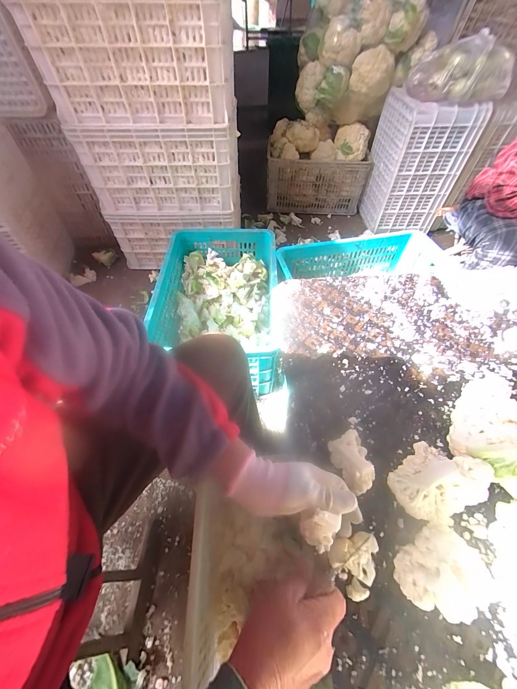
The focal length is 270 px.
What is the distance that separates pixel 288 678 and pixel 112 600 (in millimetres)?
588

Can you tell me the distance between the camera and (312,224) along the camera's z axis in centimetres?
149.7

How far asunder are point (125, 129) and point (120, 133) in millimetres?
22

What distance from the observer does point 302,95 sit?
127.3cm

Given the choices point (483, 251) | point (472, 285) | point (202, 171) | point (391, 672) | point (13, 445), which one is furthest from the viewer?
point (472, 285)

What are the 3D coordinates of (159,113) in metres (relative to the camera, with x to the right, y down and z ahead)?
(-0.287, -0.666, 0.773)

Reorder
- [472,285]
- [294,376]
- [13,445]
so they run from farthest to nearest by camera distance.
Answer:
[472,285] → [294,376] → [13,445]

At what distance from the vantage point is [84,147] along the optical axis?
0.844 m

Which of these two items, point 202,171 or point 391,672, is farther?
point 202,171

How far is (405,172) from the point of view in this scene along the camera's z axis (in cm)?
119.0

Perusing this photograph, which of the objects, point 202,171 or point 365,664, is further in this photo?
point 202,171

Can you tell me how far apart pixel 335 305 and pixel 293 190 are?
1.147m

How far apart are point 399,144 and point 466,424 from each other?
1238 millimetres

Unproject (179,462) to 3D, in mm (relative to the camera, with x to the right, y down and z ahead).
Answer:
(-86, 129, 292)

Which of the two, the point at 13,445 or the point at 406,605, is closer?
the point at 13,445

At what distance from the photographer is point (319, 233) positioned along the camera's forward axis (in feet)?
4.834

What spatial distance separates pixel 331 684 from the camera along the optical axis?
28.3 centimetres

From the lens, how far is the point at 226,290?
930mm

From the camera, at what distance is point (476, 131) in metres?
1.059

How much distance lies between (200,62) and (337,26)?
0.934 meters

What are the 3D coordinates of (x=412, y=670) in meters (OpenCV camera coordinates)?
(0.165, 0.349, 0.287)

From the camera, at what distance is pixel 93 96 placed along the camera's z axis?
740mm

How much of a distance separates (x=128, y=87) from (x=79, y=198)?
58.0cm
